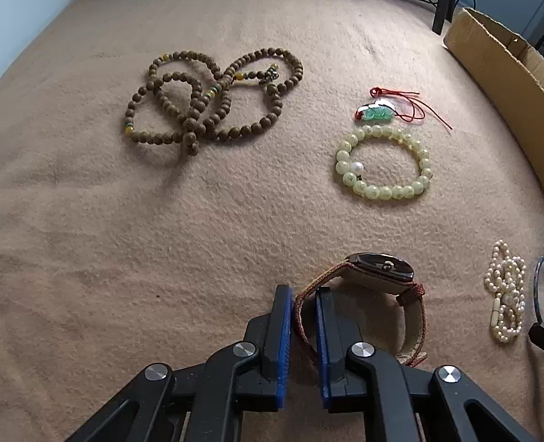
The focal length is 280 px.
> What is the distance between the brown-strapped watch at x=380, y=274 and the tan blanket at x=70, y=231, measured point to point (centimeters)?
Roughly 15.8 cm.
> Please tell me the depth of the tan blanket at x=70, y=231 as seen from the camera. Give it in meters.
It's about 0.128 m away.
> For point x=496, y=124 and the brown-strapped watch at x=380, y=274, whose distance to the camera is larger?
Point x=496, y=124, by depth.
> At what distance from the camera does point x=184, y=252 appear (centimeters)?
Estimated at 12.9 cm.
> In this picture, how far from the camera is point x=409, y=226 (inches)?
Maybe 5.6 in.
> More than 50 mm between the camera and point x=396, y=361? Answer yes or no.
yes
